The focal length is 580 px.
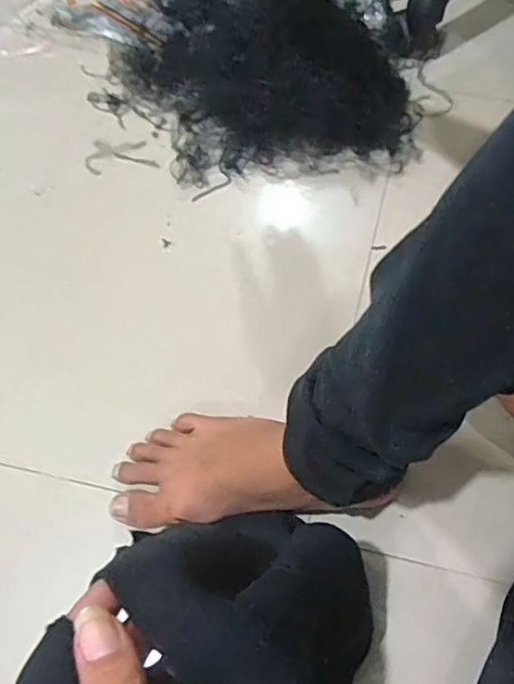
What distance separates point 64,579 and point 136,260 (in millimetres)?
345

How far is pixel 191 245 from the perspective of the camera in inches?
26.79

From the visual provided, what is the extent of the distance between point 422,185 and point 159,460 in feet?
1.448

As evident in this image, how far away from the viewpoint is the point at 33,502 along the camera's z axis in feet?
1.830

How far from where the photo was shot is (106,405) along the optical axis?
2.005 ft

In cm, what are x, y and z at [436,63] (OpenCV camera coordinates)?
(24.4, -37.2, 77.3)

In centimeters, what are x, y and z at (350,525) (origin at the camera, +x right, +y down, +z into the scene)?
(8.7, 16.7, 51.5)

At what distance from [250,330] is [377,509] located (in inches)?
8.87

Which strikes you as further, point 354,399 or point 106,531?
point 106,531

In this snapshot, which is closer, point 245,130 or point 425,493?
point 425,493

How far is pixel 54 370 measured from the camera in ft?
2.101

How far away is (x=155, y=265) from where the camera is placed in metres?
0.679

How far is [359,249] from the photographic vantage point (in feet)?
2.167

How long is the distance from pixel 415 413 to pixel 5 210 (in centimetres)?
57.3

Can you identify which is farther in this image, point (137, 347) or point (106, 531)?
point (137, 347)

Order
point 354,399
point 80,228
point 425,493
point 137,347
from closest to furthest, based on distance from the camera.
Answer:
point 354,399 → point 425,493 → point 137,347 → point 80,228

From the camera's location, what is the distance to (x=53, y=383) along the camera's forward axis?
631 millimetres

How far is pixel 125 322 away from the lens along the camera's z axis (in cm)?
65.9

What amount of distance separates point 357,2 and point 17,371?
65.5 cm

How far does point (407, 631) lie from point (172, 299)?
1.337ft

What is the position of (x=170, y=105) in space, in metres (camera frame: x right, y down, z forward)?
(-0.105, -0.302, 0.772)

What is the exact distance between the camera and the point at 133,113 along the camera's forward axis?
777mm

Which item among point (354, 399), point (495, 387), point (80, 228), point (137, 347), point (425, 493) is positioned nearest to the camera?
point (495, 387)
